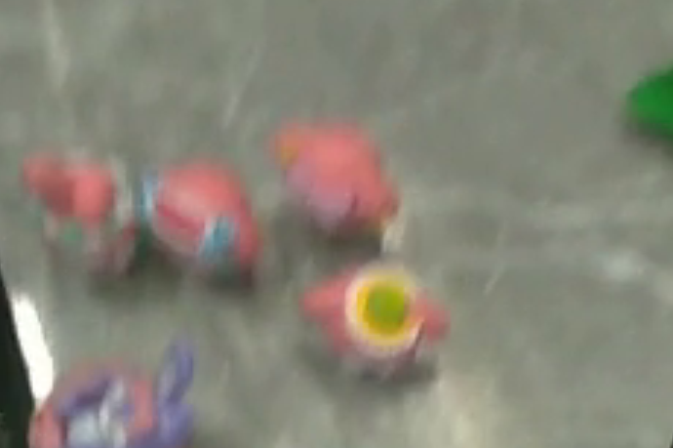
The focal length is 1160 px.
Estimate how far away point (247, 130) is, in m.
0.535
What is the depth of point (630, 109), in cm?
53.8
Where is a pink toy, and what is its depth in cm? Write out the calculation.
Location: (340, 185)
Edge pixels: (313, 123), (360, 237)
Span in the image = sqrt((360 - 313)**2 + (237 - 123)**2) = 123 px
Actual span ~ 5.1 cm
Distance from the camera = focal length * actual span / span in the image = 1160 * 5.1 / 123 = 48.1 cm
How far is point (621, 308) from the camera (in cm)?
50.6
